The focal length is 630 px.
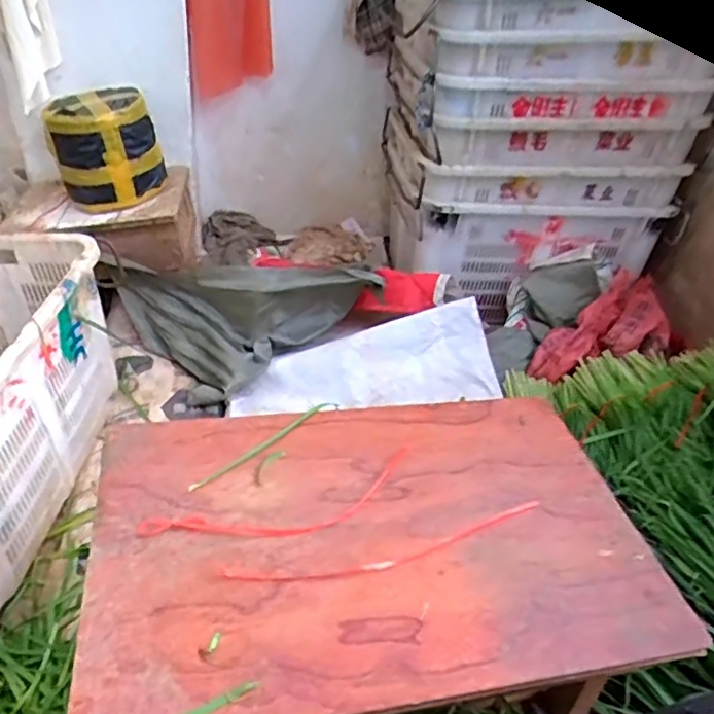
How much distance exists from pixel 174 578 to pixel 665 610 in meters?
0.502

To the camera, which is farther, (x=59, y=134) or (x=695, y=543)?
(x=59, y=134)

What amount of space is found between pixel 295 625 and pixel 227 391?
825 millimetres

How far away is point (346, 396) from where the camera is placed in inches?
55.98

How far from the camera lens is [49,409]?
42.64 inches

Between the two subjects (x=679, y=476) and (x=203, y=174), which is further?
(x=203, y=174)

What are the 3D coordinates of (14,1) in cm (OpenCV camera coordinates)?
(-75.5, -78.4, 139.7)

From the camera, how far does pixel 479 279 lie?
5.926ft

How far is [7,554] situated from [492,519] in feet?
2.440

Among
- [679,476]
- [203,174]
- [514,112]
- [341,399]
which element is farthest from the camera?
[203,174]

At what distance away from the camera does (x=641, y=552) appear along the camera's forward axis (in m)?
0.713

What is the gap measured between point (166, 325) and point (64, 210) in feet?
1.268

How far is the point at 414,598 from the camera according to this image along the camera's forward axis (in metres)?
0.636

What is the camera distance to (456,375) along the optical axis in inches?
58.48

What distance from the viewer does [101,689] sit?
1.758 feet

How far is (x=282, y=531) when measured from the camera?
0.687 m

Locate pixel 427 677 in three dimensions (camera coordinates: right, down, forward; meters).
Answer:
(0.064, 0.291, 0.575)

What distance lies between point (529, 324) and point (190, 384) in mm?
866

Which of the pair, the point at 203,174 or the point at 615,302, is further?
the point at 203,174

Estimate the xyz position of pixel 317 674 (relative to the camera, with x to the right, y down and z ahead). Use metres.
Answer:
(-0.035, 0.284, 0.567)

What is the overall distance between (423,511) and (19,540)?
68.4 cm

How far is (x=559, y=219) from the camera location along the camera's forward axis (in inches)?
68.29

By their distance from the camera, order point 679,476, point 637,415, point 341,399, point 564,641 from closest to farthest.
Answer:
1. point 564,641
2. point 679,476
3. point 637,415
4. point 341,399
